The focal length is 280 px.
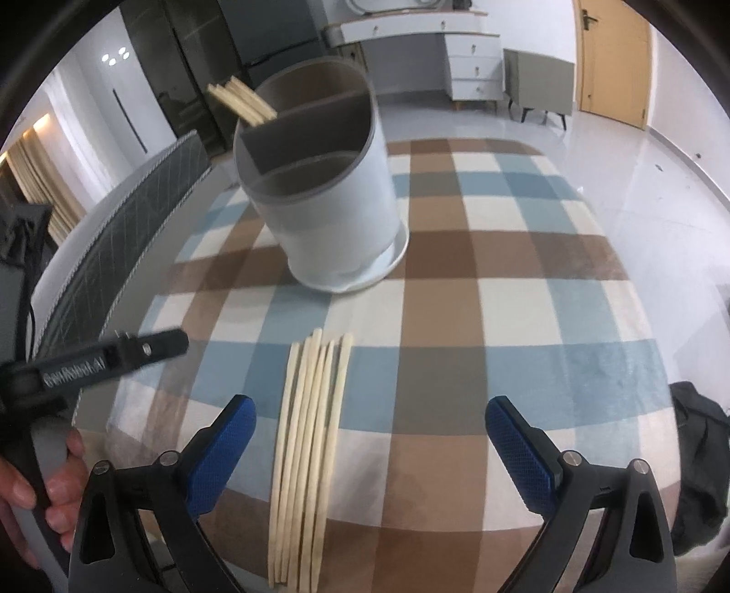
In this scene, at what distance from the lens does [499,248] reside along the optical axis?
0.780 ft

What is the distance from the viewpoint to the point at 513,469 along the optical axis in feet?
0.254

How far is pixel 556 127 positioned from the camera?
1.155 metres

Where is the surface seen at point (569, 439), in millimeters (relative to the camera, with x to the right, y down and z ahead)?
(130, 81, 139)

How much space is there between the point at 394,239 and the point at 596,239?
220mm

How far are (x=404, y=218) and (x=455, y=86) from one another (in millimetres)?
1661

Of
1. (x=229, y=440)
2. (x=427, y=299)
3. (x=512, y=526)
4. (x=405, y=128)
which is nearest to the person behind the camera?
(x=229, y=440)

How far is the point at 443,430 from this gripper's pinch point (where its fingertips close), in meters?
0.067

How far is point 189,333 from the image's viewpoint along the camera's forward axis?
0.260 m

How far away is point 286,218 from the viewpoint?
17.2 cm

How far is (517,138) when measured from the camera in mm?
1078

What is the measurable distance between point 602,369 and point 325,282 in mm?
232

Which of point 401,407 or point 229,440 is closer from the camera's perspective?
point 229,440

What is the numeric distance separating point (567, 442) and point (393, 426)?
0.120 m

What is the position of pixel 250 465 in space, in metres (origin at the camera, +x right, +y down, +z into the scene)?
(-0.090, 0.109, 0.173)

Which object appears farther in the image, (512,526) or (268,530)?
(268,530)

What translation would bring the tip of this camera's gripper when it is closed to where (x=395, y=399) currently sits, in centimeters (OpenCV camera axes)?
(1.4, 1.9, 5.4)

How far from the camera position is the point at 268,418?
19.2cm

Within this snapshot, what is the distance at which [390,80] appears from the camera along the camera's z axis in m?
1.553

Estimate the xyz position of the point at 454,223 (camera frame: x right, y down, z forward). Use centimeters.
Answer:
(8.3, -9.5, 26.7)

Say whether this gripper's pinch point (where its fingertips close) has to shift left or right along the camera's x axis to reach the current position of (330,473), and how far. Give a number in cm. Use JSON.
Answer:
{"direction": "left", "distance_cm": 2.9}

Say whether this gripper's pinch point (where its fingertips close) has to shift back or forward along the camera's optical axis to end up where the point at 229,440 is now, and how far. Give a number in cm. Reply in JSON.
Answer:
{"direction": "back", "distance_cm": 4.8}

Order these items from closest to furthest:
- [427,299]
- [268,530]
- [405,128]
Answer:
[268,530], [427,299], [405,128]

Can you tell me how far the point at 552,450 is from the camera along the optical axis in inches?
2.59

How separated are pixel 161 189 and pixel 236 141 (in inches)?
33.18

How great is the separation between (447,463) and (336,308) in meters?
0.150

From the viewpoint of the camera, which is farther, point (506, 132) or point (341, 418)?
point (506, 132)
